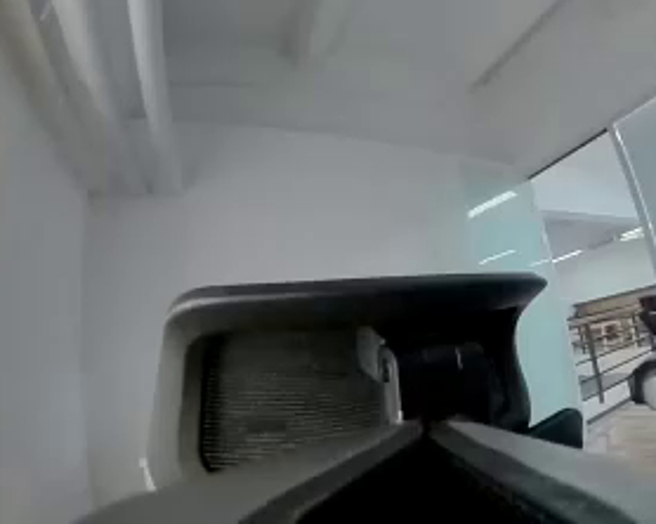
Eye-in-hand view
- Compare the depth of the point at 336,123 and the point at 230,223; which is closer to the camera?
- the point at 230,223
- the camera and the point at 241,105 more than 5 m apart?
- no
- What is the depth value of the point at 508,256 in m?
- approximately 2.60 m
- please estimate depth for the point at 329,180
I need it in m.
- approximately 2.50 m
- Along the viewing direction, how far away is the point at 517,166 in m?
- approximately 2.84 m
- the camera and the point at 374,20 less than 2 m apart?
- no
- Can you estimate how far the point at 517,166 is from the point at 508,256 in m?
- approximately 0.91 m
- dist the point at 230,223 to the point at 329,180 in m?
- approximately 0.73 m
